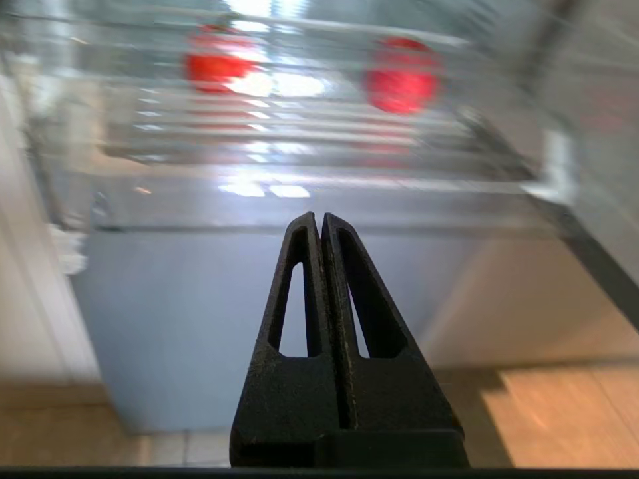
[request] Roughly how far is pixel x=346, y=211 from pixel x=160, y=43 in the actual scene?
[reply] 302 millimetres
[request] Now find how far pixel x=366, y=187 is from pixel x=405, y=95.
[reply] 121 millimetres
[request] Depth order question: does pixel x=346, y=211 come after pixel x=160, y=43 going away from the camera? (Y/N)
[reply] Y
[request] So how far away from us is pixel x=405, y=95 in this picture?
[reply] 484 millimetres
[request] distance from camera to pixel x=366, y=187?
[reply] 551 millimetres
